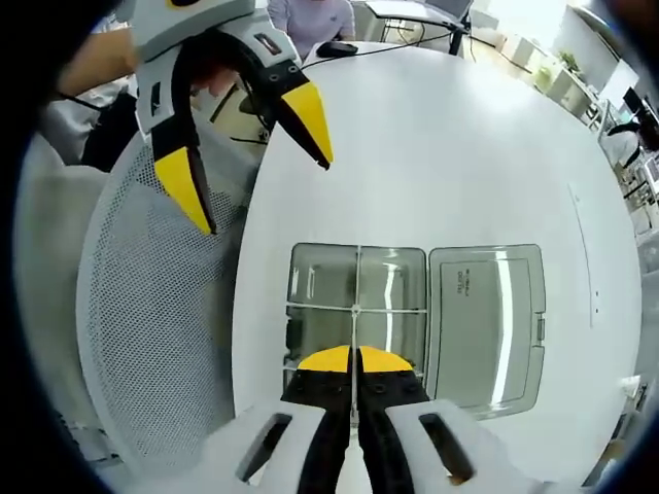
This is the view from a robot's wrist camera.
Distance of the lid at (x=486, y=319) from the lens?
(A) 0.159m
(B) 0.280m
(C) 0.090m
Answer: (A)
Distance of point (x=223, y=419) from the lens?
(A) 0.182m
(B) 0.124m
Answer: (A)
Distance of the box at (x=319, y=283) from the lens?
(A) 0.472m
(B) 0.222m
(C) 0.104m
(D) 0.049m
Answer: (B)
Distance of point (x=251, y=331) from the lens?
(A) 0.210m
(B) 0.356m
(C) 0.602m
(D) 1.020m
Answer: (A)
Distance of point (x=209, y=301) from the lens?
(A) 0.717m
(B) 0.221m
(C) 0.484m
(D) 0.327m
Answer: (B)
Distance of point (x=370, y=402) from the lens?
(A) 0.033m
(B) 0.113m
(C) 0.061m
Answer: (C)
